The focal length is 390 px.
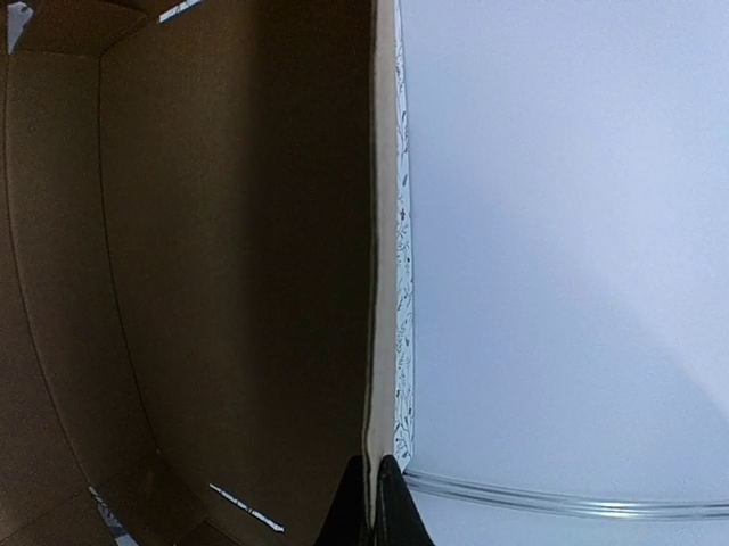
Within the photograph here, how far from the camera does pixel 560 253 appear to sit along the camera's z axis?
55.6 centimetres

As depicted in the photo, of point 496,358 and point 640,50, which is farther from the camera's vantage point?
point 496,358

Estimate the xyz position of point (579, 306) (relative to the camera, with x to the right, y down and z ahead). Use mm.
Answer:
(341, 57, 557)

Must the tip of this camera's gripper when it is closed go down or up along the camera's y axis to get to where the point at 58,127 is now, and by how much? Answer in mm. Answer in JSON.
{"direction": "up", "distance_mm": 145}

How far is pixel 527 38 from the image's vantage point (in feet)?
1.645

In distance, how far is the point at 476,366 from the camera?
0.654 m

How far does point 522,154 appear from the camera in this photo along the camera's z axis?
0.551 m

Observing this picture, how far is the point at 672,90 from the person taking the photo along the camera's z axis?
41.8cm

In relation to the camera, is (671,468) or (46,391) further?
(671,468)

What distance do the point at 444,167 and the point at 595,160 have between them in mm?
244

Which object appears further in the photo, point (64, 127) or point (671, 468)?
point (671, 468)

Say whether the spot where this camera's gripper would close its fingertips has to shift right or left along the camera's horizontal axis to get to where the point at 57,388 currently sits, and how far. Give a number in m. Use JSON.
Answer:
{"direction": "left", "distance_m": 0.208}

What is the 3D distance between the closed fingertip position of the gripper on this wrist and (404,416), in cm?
63.2

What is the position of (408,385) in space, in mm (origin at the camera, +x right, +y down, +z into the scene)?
(77, 209, 687)

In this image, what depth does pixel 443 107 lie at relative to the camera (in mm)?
588

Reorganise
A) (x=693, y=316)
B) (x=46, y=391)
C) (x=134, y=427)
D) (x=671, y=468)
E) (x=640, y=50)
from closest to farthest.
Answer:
(x=46, y=391)
(x=134, y=427)
(x=640, y=50)
(x=693, y=316)
(x=671, y=468)

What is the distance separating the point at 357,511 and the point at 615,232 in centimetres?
59.5

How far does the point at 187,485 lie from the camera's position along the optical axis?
0.851 ft

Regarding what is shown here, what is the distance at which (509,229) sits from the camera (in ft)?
1.918

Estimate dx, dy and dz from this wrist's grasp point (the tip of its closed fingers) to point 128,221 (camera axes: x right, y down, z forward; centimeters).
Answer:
(-15.8, -8.5, 12.8)

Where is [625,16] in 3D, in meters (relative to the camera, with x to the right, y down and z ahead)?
(0.405, -0.397, 0.420)

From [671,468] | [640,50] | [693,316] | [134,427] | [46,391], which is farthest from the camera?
[671,468]

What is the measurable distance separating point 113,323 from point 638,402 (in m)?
0.739

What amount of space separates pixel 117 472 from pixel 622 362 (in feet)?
2.261

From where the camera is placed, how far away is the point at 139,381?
0.824 feet

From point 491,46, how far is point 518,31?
0.053 meters

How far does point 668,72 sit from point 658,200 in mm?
205
